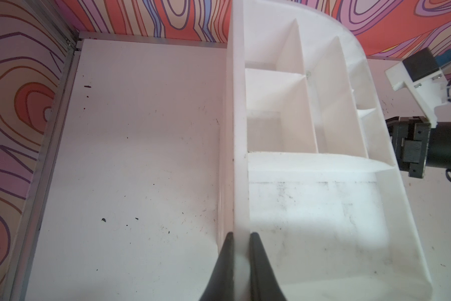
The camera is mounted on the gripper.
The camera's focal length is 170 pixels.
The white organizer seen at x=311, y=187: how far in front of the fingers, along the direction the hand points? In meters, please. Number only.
0.069
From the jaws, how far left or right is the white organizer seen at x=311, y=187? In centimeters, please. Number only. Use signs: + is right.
6.9
